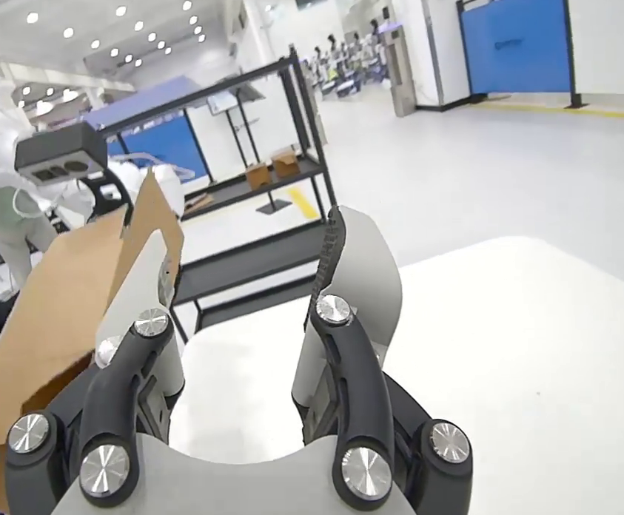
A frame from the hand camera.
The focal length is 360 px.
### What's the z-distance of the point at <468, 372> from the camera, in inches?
That's 16.5in.

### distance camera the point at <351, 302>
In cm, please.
Roughly 9.8cm from the viewpoint.

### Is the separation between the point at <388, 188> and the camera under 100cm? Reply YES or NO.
NO

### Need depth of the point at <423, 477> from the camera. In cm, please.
Roughly 6.7cm.

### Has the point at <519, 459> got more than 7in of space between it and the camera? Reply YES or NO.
YES

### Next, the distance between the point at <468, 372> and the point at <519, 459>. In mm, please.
About 99mm, straight-line.

